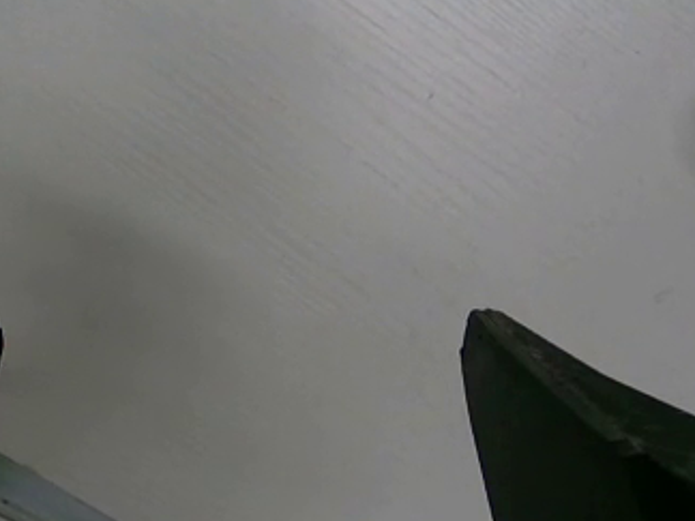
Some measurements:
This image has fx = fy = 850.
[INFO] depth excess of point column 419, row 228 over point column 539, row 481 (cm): 20.9
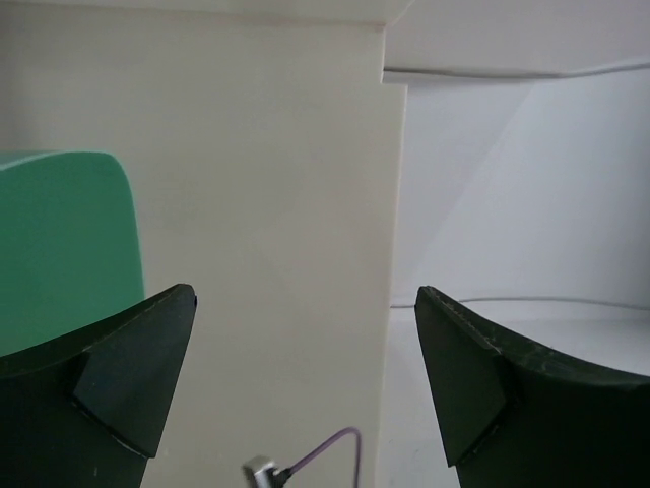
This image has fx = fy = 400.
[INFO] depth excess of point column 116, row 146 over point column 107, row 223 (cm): 30.0
